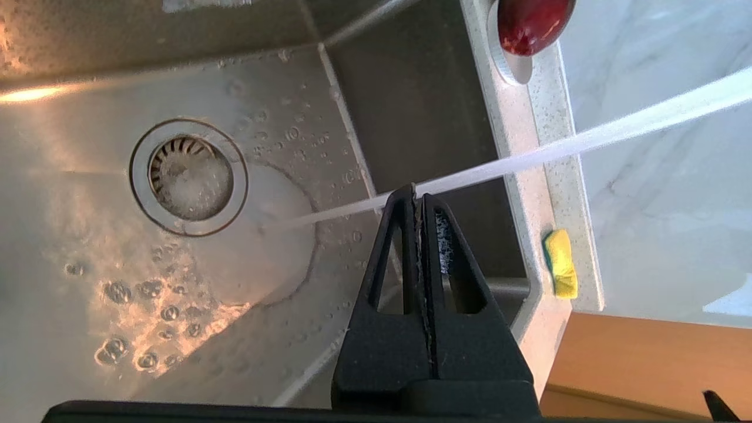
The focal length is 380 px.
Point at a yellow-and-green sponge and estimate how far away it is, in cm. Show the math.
Location: (560, 262)
Endpoints: (553, 230), (567, 299)
Size in pixels = √((567 - 553)² + (299 - 230)²) = 70 px
Physical size ≈ 10.1 cm
Distance = focal length · physical size / size in pixels = 380 · 10.1 / 70 = 54.8 cm
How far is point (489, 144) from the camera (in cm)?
45.0
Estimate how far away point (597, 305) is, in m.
0.578
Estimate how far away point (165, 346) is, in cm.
33.0
